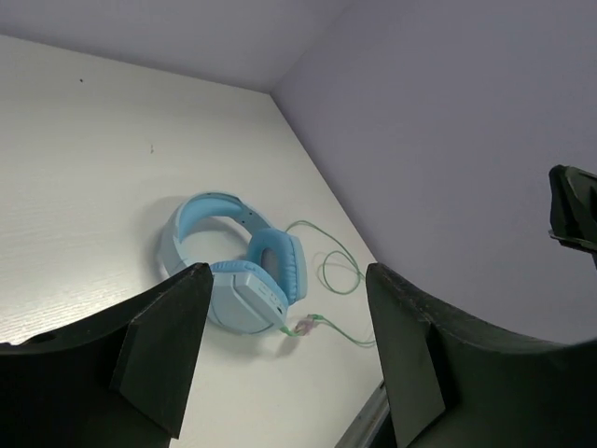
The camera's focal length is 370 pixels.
Q1. Tell me which way, left or right, the TCP should go for the headphones. Tell me briefly.
A1. Relative to the gripper, the headphones is on the left.

Q2. Measured only along the gripper's pointing direction, how far away from the fingertips is the headphones? A rough figure will do. Tell me briefly.
A2. Measured along the approach axis, the fingertips are short of the headphones by 13 centimeters.

